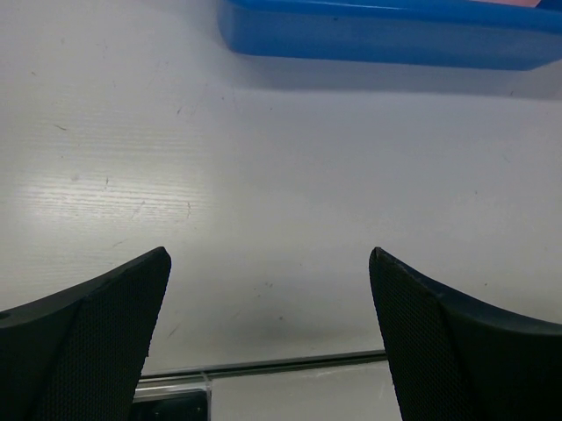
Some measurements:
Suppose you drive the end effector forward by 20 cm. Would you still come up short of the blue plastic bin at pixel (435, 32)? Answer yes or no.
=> Yes
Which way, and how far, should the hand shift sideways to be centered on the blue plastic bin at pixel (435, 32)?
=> Estimate: 160 mm right.
